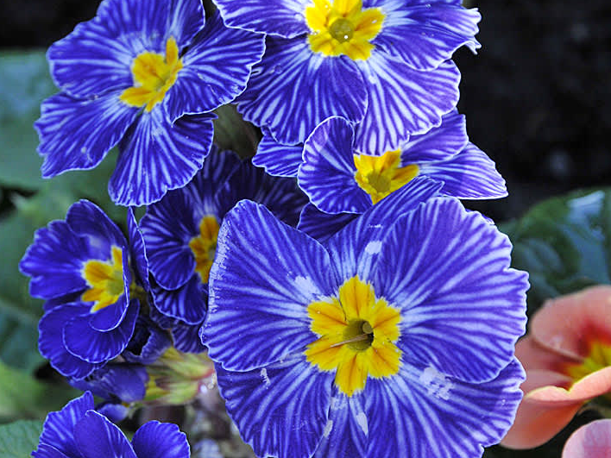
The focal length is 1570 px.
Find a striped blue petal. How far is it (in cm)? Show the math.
Location: (454, 291)
Edge pixels: (412, 181), (486, 379)
Span in the image = sqrt((486 - 412)^2 + (379 - 181)^2) = 211 px
True span: about 2.5 cm
Distance from the camera = focal length * true span / span in the image = 1570 * 2.5 / 211 = 18.6 cm
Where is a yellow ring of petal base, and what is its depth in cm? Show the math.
Location: (355, 335)
Edge pixels: (348, 279), (362, 388)
Span in the image = sqrt((362 - 348)^2 + (388 - 279)^2) = 110 px
True span: about 1.4 cm
Distance from the camera = focal length * true span / span in the image = 1570 * 1.4 / 110 = 20.0 cm
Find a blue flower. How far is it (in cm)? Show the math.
Location: (368, 339)
Edge pixels: (207, 321), (517, 363)
Span in the image = sqrt((517 - 207)^2 + (363 - 321)^2) = 313 px
True span: about 3.9 cm
Distance from the camera = focal length * true span / span in the image = 1570 * 3.9 / 313 = 19.6 cm
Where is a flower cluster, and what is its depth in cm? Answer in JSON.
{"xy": [274, 238], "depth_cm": 19.3}
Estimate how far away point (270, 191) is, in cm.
21.5
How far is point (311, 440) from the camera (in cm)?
19.4
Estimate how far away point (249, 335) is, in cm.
19.4
